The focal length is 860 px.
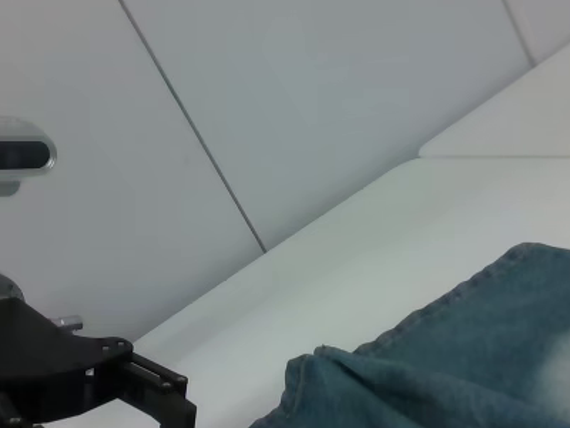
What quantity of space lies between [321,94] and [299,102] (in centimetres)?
2.6

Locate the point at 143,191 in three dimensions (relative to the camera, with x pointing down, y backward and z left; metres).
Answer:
(-0.023, -0.887, 0.147)

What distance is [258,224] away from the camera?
0.938 m

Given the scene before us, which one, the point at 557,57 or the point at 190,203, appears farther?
the point at 557,57

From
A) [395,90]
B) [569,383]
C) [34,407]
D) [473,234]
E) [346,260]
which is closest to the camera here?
[34,407]

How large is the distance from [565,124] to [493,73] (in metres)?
0.217

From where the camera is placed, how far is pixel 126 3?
2.810 feet

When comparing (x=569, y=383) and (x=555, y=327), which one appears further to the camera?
(x=555, y=327)

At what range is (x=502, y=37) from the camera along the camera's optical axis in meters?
1.017

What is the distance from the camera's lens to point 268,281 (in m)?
0.841

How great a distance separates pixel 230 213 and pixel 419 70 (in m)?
0.271

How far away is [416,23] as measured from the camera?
975 millimetres

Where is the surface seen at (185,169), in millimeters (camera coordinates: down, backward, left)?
(-47, -901, 104)

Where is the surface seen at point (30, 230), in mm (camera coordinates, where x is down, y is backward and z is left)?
(16, -847, 253)

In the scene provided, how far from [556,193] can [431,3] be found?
1.184ft

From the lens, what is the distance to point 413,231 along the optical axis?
0.769m

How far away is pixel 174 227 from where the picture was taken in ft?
2.966

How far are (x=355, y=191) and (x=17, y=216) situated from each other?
1.209 ft

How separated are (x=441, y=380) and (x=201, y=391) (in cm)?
27.0

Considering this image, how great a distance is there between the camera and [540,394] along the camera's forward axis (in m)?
0.476

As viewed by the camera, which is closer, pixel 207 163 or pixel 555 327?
pixel 555 327

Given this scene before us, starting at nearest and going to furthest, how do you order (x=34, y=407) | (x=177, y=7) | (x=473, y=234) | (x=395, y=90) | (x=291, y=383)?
(x=34, y=407)
(x=291, y=383)
(x=473, y=234)
(x=177, y=7)
(x=395, y=90)

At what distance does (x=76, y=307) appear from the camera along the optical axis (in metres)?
0.875
